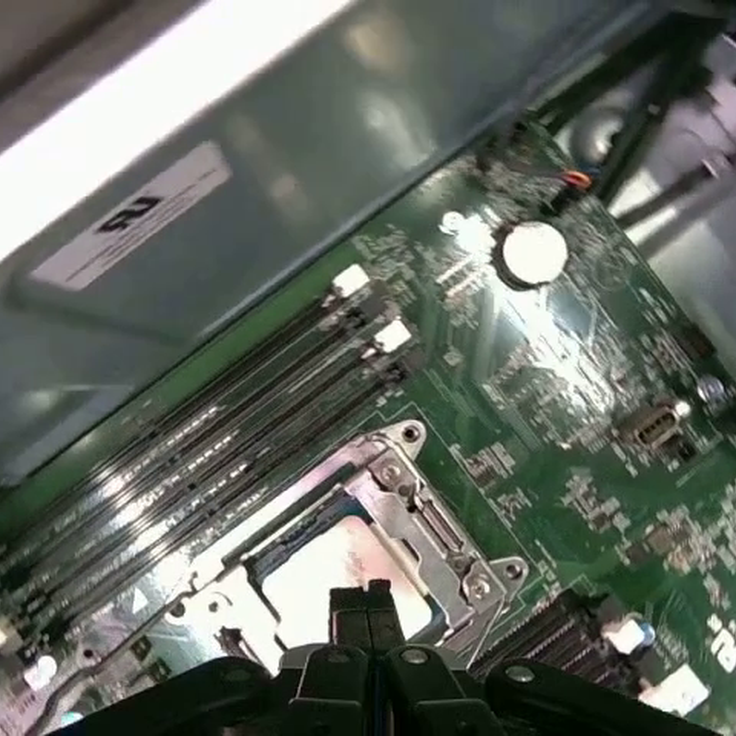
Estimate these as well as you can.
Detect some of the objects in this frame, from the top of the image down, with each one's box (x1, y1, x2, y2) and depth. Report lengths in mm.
black cable: [592, 18, 724, 205]; 202 mm
black cable: [25, 592, 190, 736]; 194 mm

